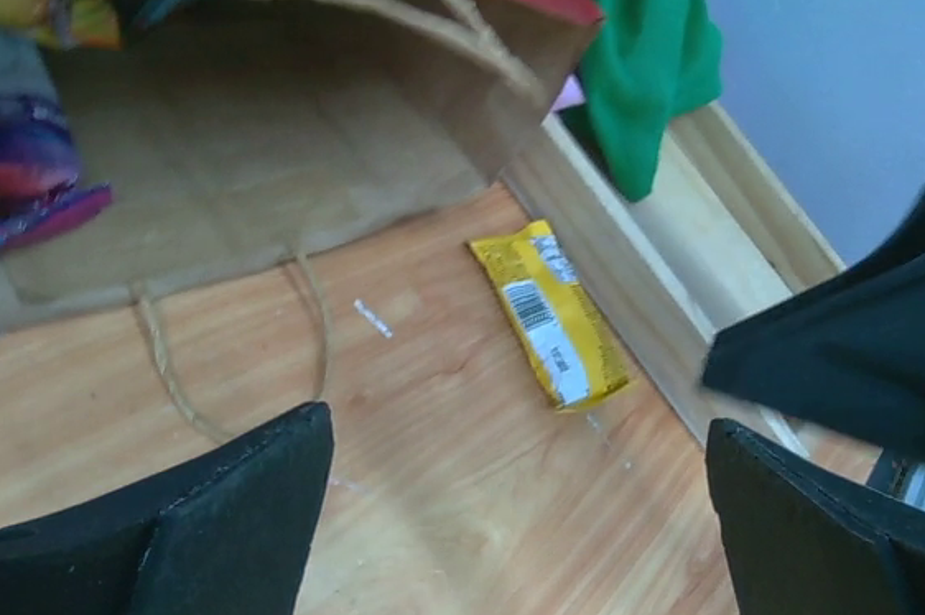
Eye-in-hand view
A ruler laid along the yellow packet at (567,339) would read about 11.6 cm.
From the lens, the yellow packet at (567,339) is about 37.4 cm away.
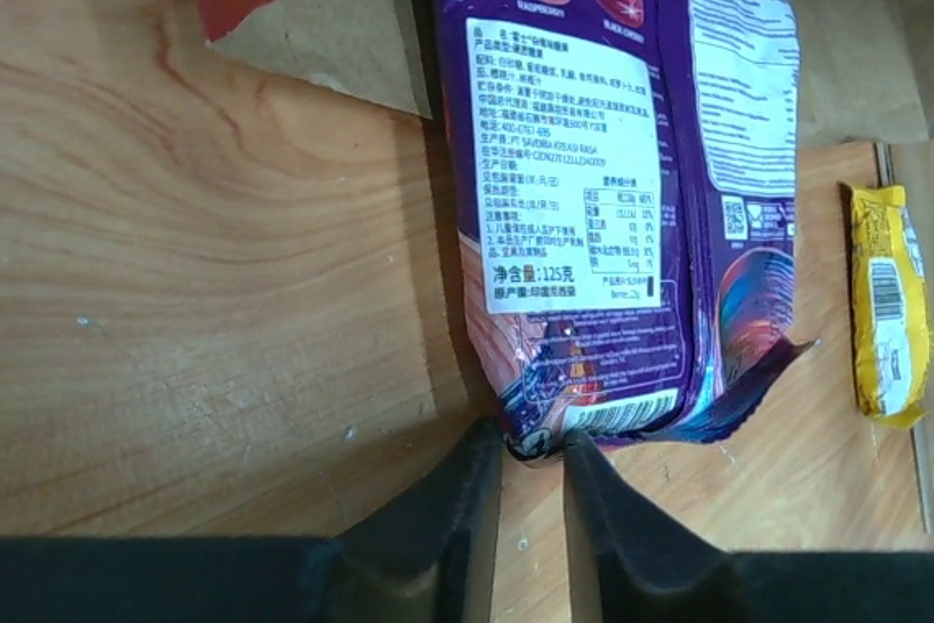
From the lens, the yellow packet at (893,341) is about 31.7 cm away.
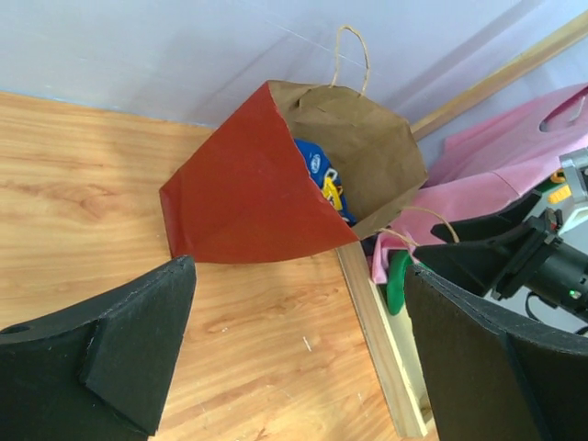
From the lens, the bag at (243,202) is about 41.3 cm away.
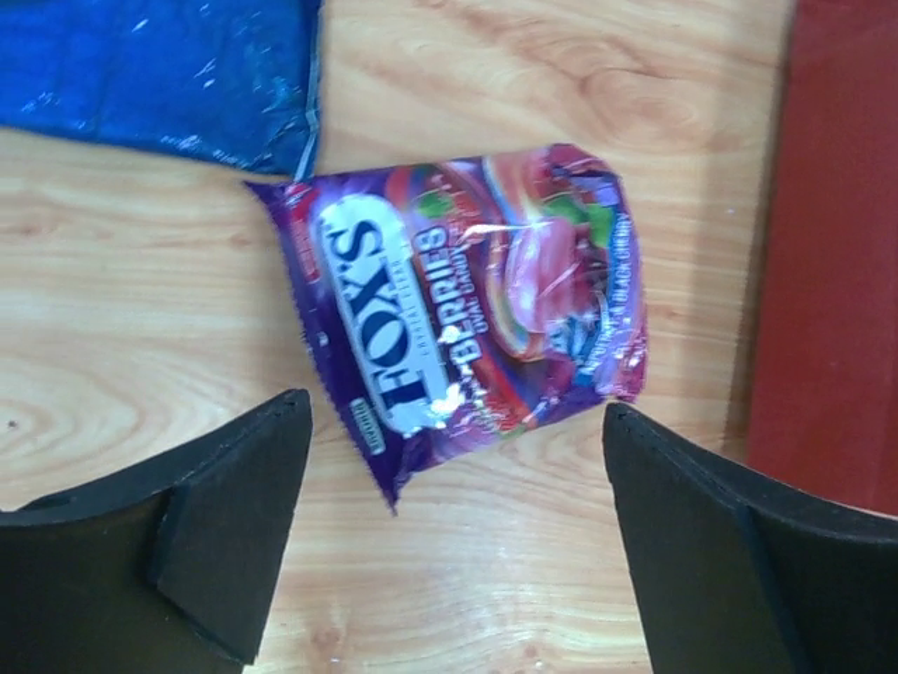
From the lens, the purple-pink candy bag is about 21.6 cm away.
